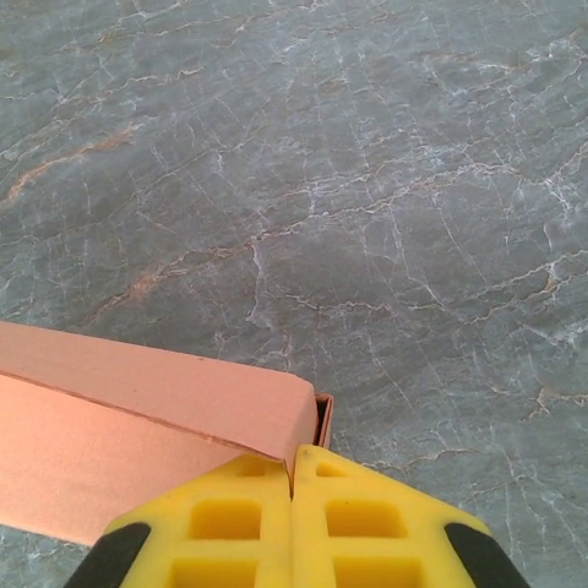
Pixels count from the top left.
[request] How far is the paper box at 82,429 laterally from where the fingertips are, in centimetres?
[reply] 5 to the left
